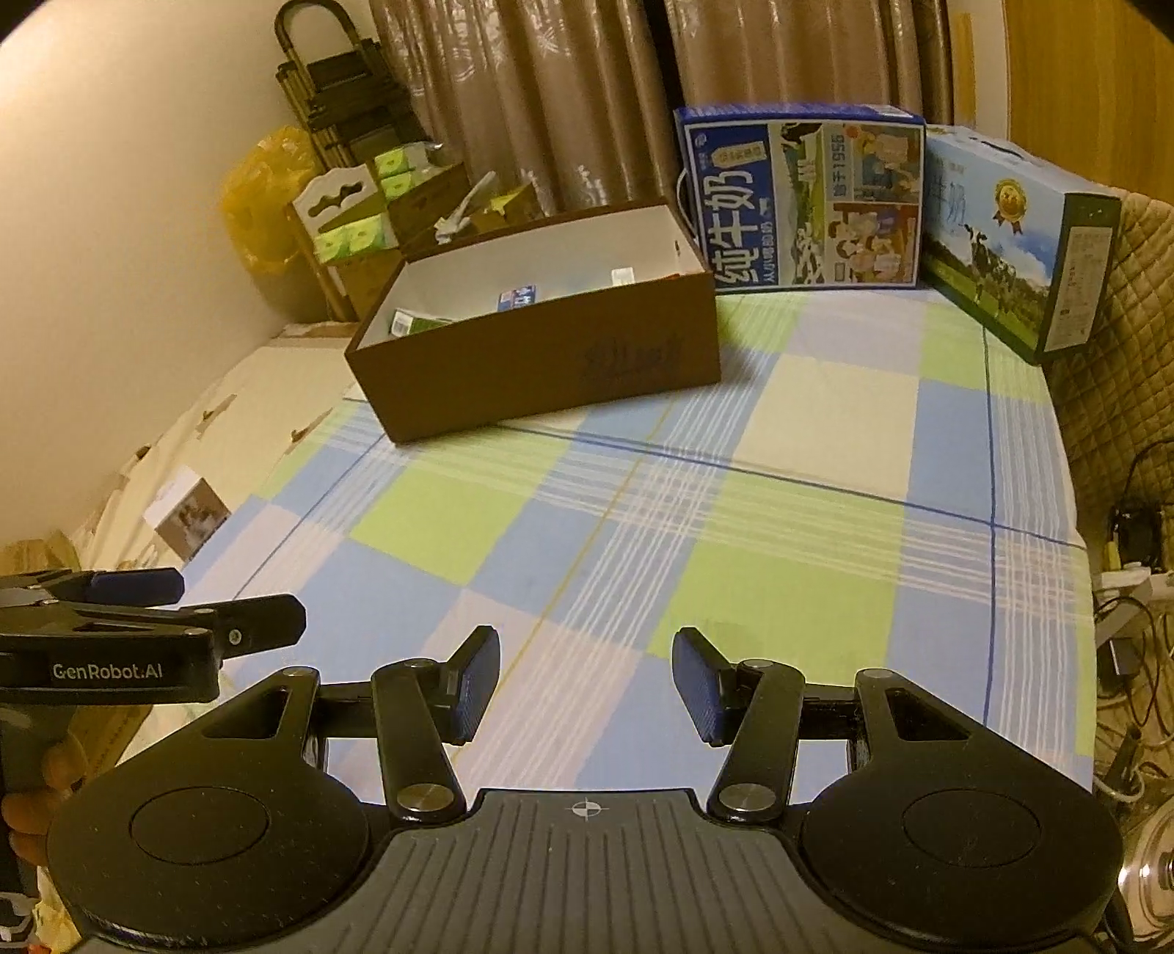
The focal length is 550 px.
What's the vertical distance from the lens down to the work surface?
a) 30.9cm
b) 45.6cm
a) 30.9cm
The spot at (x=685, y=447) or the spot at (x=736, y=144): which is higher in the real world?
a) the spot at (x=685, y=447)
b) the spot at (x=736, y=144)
b) the spot at (x=736, y=144)
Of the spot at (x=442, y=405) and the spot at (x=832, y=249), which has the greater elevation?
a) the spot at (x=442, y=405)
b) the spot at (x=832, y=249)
b) the spot at (x=832, y=249)
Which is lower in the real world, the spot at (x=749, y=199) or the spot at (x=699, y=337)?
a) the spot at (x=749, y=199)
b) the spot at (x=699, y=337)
b) the spot at (x=699, y=337)
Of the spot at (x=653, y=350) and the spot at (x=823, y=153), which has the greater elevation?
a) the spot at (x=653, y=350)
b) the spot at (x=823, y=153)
b) the spot at (x=823, y=153)
